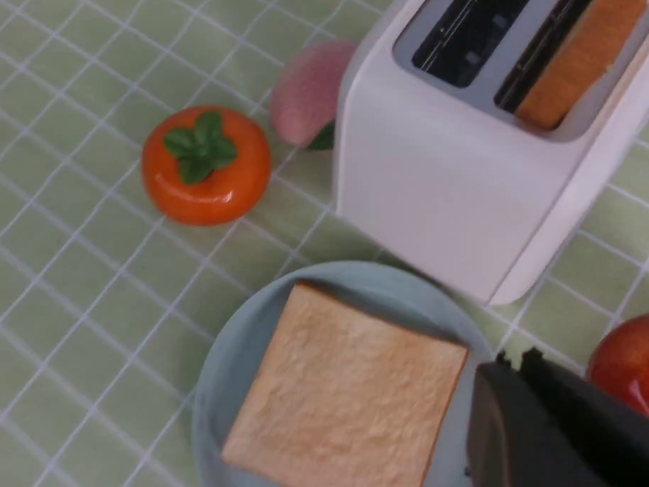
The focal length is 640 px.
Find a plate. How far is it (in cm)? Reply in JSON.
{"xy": [383, 291], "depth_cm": 42.9}
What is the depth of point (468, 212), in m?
0.321
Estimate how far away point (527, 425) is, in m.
0.090
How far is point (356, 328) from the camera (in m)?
0.396
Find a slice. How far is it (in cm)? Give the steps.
Pixel: (333, 433)
Opposite edges: (258, 372), (434, 442)
Size in the image = sqrt((434 - 258)**2 + (442 - 372)**2) = 189 px
Actual size ~ 11.0 cm
Depth = focal length * actual size / size in the image = 640 * 11.0 / 189 = 37.2 cm
